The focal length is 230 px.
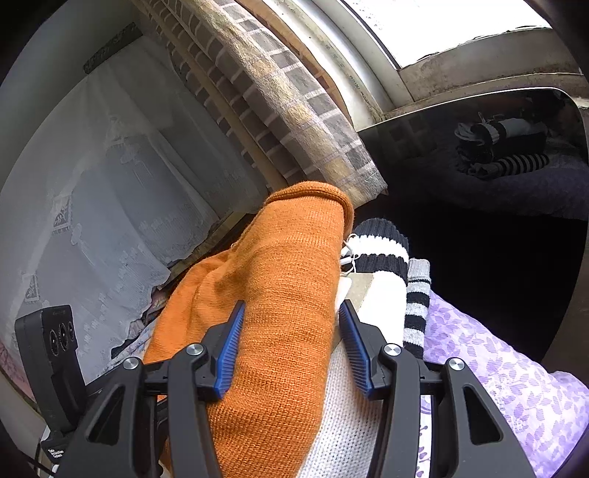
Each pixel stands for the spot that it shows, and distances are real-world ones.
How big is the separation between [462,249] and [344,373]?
1.190 ft

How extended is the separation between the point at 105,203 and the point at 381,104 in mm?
871

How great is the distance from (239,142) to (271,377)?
0.427 m

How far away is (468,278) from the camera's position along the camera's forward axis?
0.281 m

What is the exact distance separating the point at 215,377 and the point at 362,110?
45.9 centimetres

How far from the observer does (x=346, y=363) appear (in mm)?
88

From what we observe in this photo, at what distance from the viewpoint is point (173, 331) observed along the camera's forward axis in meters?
0.139

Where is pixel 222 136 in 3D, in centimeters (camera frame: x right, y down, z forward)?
(-25.4, -39.6, 68.9)

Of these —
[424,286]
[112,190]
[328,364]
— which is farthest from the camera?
[112,190]

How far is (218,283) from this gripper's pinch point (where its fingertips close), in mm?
56

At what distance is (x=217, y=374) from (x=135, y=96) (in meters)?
1.002

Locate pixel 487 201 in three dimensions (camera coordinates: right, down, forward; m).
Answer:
(0.288, -0.074, 0.245)

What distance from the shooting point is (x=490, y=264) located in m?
0.270

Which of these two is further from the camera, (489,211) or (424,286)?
(489,211)

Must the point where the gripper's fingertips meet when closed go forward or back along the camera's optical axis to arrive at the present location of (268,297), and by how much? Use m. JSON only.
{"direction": "back", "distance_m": 0.032}

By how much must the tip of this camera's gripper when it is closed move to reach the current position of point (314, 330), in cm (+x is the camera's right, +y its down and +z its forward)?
(0.7, -0.3, -3.8)

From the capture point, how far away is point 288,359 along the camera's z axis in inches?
3.13

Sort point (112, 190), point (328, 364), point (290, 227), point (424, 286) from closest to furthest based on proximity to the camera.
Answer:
point (328, 364) → point (290, 227) → point (424, 286) → point (112, 190)

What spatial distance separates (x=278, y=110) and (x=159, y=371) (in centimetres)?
28.4

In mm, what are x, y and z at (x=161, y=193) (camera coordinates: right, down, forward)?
(-444, -187, 641)

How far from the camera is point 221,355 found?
0.072 metres

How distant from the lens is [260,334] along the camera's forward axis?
87 mm

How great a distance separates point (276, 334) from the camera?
8.6 centimetres

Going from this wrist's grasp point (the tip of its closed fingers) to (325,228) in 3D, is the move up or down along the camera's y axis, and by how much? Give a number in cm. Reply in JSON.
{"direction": "up", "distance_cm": 4.9}

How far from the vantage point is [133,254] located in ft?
2.060

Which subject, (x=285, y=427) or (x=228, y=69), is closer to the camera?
(x=285, y=427)

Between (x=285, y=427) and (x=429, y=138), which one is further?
(x=429, y=138)
